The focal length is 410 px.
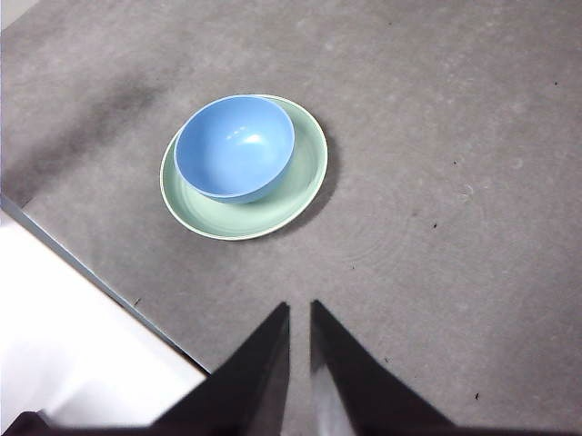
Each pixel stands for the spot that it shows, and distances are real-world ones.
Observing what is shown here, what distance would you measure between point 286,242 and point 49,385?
283mm

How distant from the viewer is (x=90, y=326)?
1.451ft

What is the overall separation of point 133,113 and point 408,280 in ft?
1.384

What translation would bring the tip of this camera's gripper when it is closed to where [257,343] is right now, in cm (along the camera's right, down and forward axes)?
(-1.0, 0.0, -2.8)

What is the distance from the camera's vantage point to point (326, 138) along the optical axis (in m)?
0.501

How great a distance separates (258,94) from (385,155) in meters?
0.193

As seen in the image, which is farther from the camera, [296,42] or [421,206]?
[296,42]

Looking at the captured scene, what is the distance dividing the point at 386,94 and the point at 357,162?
0.346 ft

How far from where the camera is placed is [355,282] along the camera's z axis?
0.419 meters

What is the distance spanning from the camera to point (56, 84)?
2.001ft

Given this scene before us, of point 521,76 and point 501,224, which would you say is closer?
point 501,224

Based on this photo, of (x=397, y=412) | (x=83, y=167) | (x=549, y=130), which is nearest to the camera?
(x=397, y=412)

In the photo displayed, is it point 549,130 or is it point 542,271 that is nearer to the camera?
point 542,271

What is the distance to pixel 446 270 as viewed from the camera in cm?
41.2

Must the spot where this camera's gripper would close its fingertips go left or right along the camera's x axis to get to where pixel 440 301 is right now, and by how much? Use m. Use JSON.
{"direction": "right", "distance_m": 0.138}

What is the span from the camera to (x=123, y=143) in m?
0.544

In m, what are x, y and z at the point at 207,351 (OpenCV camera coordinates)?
(-0.091, 0.135, 0.413)

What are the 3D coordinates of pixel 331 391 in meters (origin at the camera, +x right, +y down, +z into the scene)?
(0.007, 0.036, 0.085)

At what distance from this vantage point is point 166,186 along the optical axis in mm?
495

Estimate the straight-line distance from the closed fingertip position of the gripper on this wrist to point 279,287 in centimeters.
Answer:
31.0

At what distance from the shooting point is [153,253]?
18.45 inches

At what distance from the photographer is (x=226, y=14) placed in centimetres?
62.2

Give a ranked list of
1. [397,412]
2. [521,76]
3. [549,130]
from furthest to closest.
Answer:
[521,76] > [549,130] > [397,412]

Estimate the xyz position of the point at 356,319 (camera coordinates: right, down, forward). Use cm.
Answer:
(5.7, 10.1, 40.4)

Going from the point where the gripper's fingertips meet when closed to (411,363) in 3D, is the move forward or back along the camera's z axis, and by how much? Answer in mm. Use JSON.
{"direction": "forward", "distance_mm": 258}

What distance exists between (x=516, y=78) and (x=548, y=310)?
28.0 cm

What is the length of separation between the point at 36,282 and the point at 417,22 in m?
0.581
